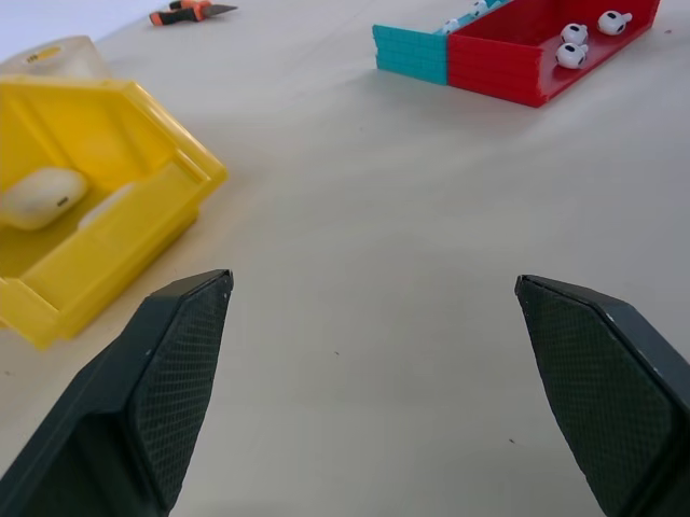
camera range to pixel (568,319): 8.0 cm.
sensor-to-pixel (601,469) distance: 6.9 cm.
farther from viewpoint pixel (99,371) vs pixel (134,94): Pixel (134,94).
